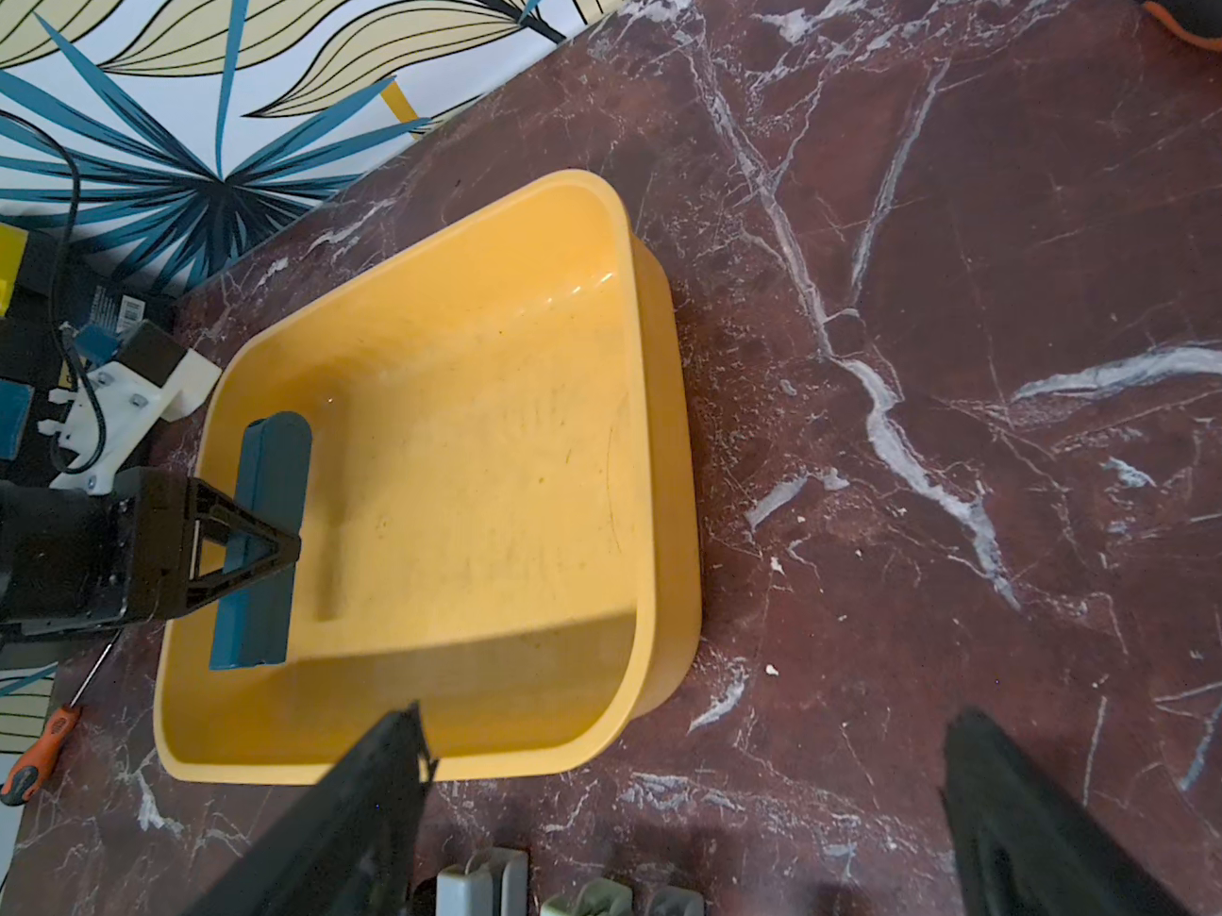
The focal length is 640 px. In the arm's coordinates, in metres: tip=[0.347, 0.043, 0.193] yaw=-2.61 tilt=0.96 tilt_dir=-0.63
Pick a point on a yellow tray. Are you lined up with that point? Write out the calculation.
Yellow tray: at (481, 374)
Spot straight below the gripper: (917, 695)
Gap right in the picture ≈ -0.246 m
Gap up in the picture ≈ 0.168 m
Picture right, in the arm's axes = (cos(yaw), sin(yaw)) = (cos(-2.61), sin(-2.61)) = (-0.862, -0.507)
Picture up, in the arm's axes = (-sin(yaw), cos(yaw)) = (0.507, -0.862)
Move = gap right × picture right + gap up × picture up = -0.246 × (-0.862, -0.507) + 0.168 × (0.507, -0.862) = (0.297, -0.020) m
New position = tip + move = (0.347, 0.043) + (0.297, -0.020) = (0.644, 0.023) m
Length of the move = √(0.297² + (-0.020)²) = 0.298 m
Lined up (within 0.02 m)? 0.298 ≥ 0.02, so no
